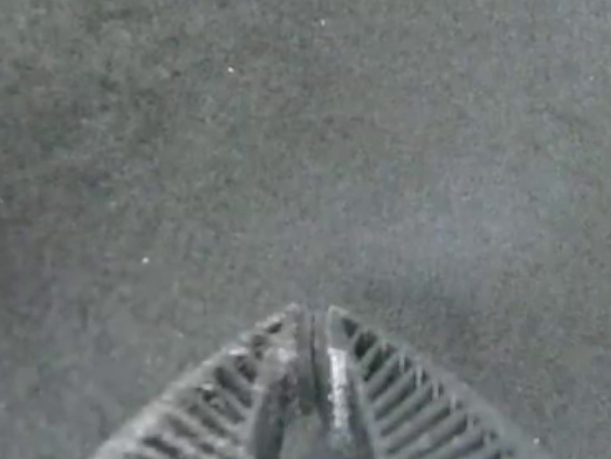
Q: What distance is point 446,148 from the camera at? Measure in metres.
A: About 0.163 m from the camera.
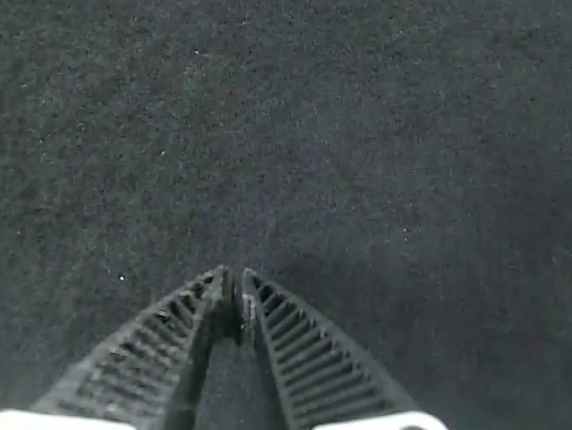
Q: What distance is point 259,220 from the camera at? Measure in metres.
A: About 0.163 m from the camera.
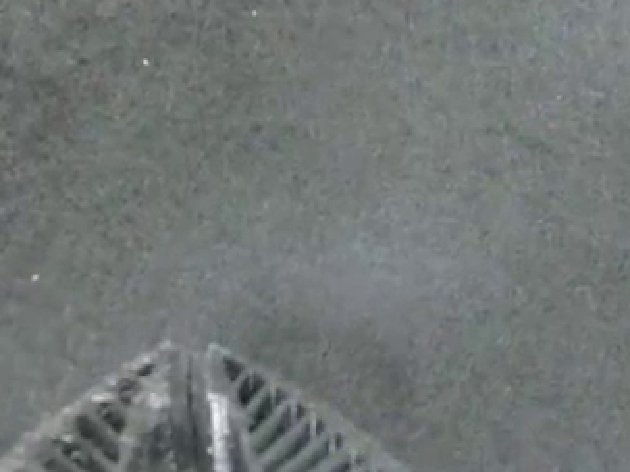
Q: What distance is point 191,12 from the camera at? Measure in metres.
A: About 0.162 m from the camera.
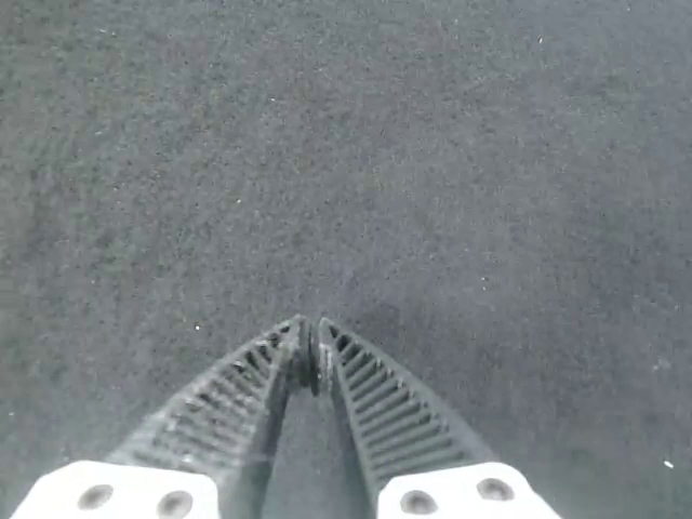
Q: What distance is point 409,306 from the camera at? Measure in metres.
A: About 0.162 m from the camera.
